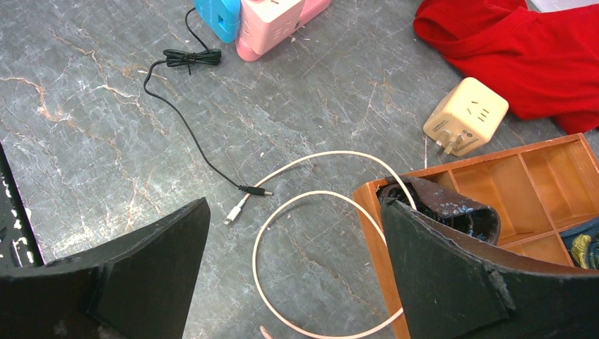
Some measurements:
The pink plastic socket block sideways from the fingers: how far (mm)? Left 22 mm.
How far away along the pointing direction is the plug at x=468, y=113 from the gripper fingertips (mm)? 161 mm.
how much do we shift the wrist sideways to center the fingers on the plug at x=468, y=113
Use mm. Right 177 mm.
